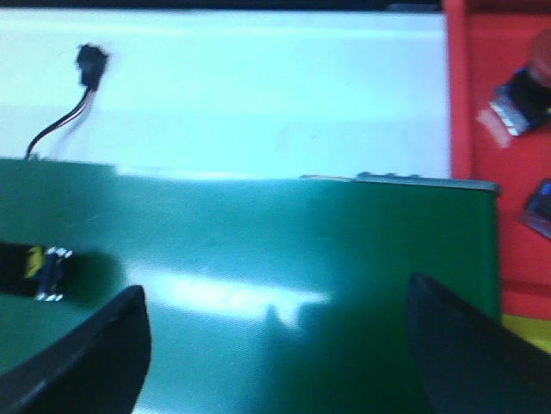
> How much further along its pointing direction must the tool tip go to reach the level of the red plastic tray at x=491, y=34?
26.6 cm.
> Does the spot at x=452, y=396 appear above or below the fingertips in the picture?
Below.
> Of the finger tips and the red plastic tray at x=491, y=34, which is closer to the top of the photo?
The red plastic tray at x=491, y=34.
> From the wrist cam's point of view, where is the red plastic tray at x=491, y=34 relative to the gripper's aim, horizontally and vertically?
16.8 cm right, 7.3 cm up.
